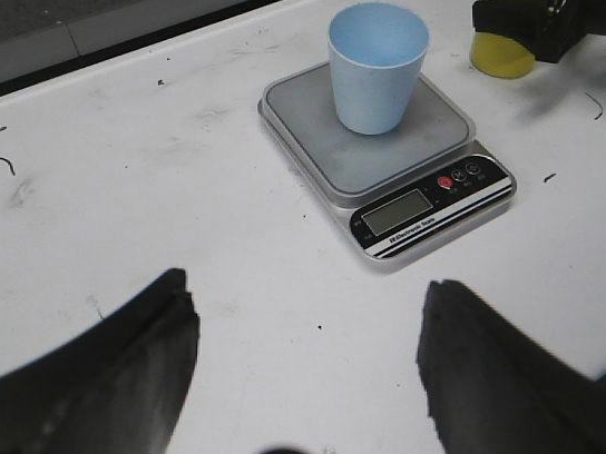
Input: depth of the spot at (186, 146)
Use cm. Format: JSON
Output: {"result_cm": 49}
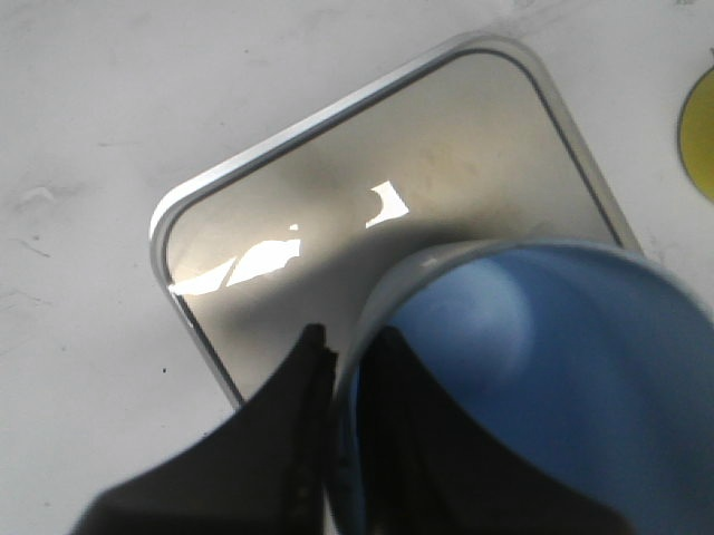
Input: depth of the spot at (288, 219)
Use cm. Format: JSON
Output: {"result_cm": 17}
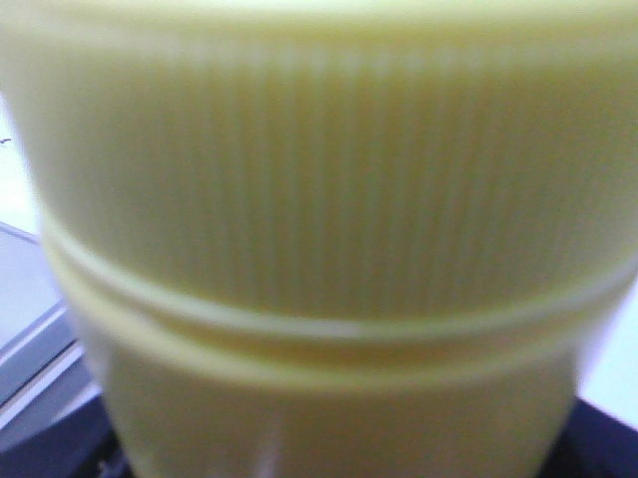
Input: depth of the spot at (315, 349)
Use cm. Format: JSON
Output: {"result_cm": 14}
